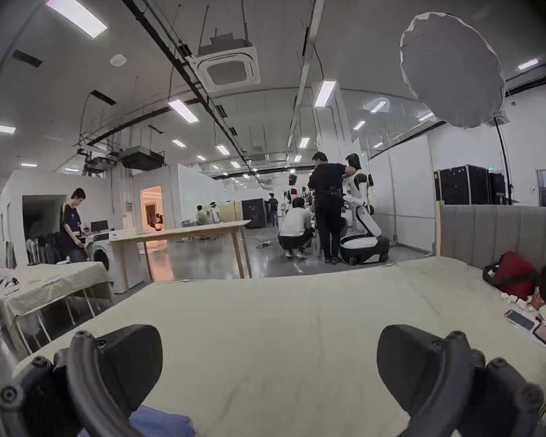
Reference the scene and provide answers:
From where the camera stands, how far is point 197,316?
666 millimetres

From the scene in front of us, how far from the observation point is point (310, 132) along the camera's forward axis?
669.8 centimetres

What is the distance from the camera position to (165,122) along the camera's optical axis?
19.468 feet

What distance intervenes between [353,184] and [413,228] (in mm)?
1326

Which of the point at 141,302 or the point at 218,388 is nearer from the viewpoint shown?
the point at 218,388

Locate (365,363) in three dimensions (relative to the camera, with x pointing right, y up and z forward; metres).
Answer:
(0.229, -0.346, 0.338)

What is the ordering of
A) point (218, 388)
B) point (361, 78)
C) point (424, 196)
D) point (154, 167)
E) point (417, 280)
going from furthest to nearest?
point (154, 167)
point (361, 78)
point (424, 196)
point (417, 280)
point (218, 388)

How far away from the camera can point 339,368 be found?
1.118ft

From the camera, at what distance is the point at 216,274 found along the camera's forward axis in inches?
107.62

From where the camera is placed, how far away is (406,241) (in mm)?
2766

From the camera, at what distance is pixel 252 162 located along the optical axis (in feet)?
26.814

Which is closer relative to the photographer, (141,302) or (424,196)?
(141,302)

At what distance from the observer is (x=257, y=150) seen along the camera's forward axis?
8339 mm

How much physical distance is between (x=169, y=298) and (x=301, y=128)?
7.300 m

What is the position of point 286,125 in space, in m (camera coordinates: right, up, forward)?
(0.580, 3.898, 7.459)

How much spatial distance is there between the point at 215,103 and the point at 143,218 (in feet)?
17.181

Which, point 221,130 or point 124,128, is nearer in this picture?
point 124,128

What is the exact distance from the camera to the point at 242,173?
768.4cm

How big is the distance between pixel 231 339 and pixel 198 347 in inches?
4.37

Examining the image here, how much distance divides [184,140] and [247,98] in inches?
127.66

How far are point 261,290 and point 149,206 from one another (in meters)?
7.700

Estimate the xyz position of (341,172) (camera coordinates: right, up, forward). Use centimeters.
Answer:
(95.0, 65.6, 252.9)

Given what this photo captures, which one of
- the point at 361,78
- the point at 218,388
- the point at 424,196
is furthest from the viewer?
the point at 361,78
